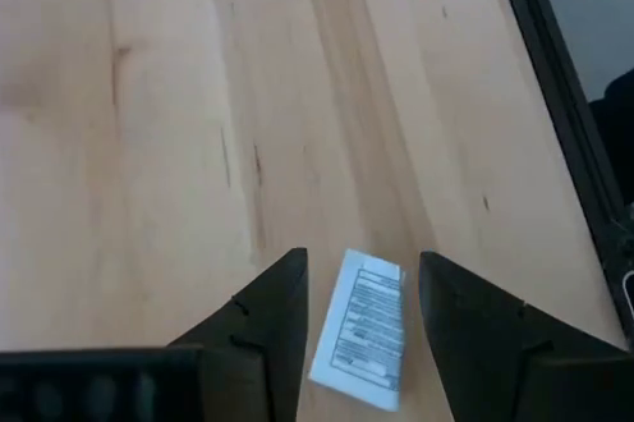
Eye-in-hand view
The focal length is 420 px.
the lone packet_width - 0.03 m
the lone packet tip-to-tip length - 0.05 m
